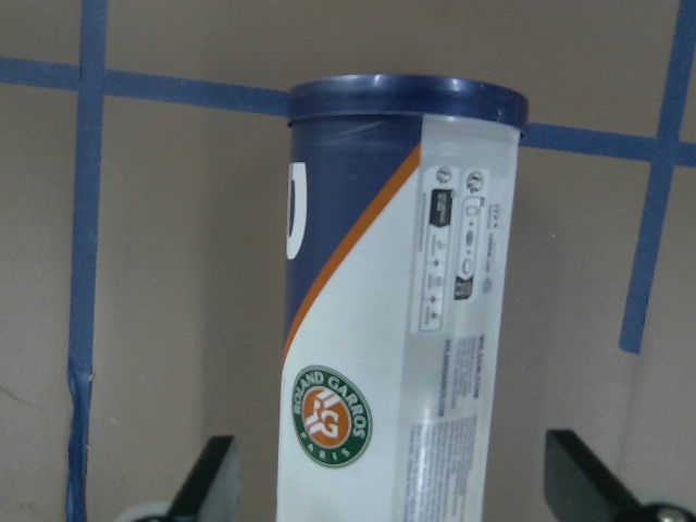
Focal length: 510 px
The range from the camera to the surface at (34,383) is 21 cm.
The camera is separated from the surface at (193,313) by 21 cm.
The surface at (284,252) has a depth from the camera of 21 cm.
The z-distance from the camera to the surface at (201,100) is 20 cm.
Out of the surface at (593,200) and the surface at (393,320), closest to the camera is the surface at (393,320).
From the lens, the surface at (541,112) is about 20 cm away.
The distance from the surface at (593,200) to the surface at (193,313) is 17 cm.
